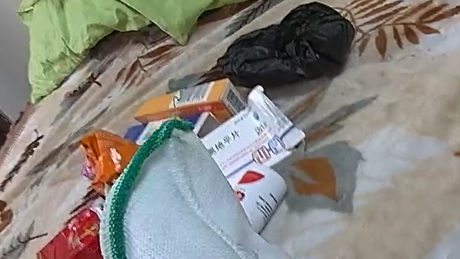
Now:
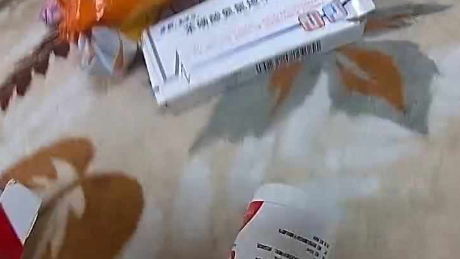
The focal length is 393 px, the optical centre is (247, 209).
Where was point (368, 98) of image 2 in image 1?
[311, 197]
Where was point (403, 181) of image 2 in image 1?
[334, 252]
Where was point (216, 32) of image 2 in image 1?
hidden
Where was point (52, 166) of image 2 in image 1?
out of view
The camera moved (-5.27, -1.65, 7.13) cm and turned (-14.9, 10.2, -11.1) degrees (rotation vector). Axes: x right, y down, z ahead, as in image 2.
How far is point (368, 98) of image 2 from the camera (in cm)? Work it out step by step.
In image 1: (311, 197)
Lens distortion: too large to triangulate
Depth by eye: about 17.3 cm
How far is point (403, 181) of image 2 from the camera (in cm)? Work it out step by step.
In image 1: (334, 252)
Lens distortion: too large to triangulate
Depth by eye: about 14.8 cm
